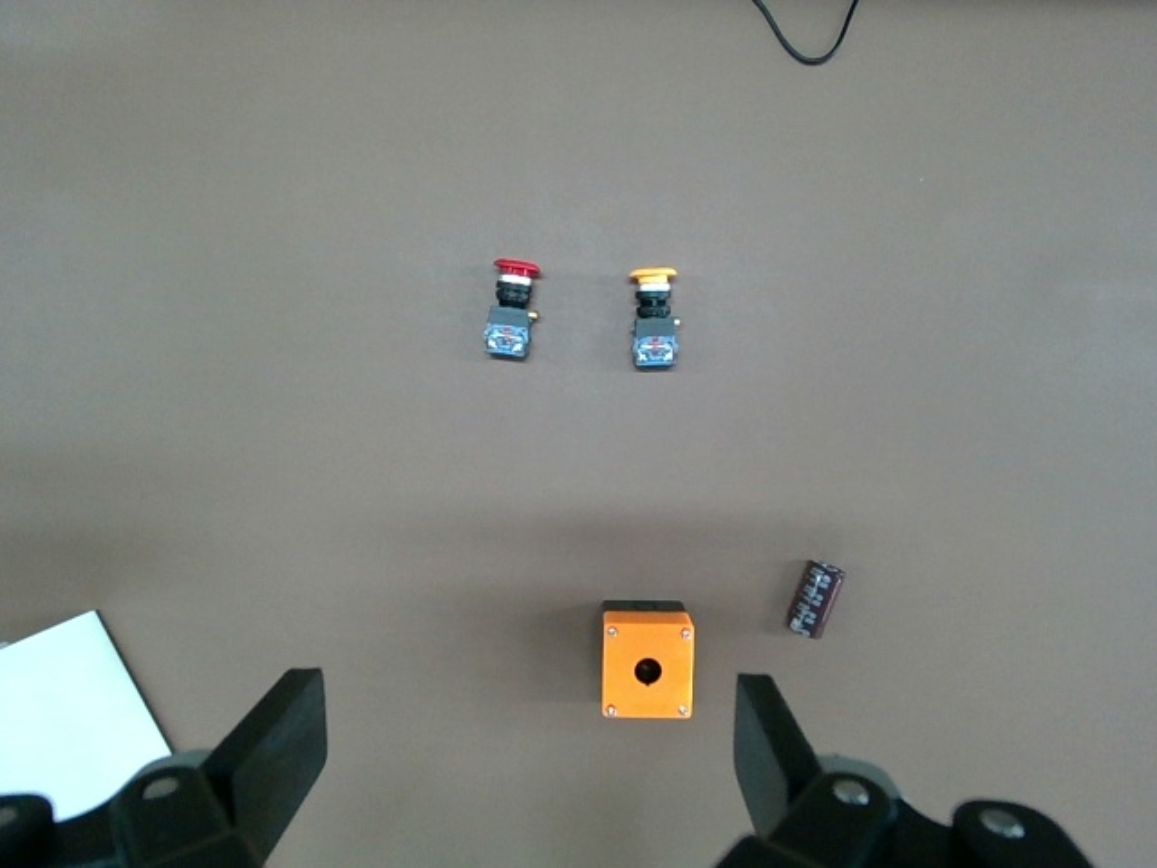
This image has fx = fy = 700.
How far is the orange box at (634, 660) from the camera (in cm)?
56.2
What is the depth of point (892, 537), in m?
0.61
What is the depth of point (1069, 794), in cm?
63.1
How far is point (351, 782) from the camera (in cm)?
63.8
